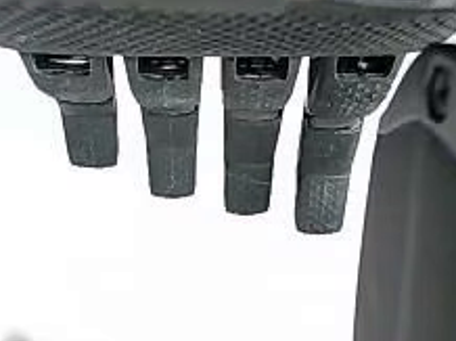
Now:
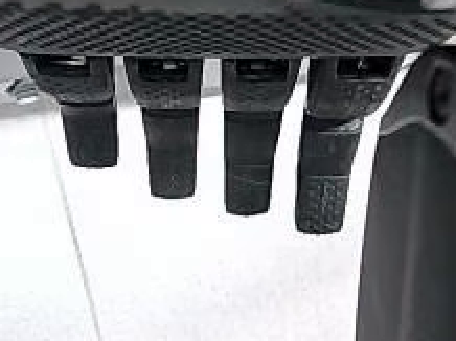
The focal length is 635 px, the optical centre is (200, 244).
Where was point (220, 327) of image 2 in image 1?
out of view
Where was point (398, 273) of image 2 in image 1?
on the gripper
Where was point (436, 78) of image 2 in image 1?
on the gripper
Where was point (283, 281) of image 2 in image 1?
hidden
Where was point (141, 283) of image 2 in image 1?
out of view
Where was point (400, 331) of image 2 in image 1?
on the gripper
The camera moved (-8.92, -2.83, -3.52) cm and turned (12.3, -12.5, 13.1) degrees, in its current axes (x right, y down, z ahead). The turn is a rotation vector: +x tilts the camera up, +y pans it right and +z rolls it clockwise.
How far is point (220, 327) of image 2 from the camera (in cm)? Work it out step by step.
Match in image 1: out of view, so can't triangulate
Depth ~ 67.9 cm
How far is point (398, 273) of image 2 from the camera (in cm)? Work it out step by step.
Match in image 1: it moves with the camera, so can't triangulate
Depth ~ 6.9 cm
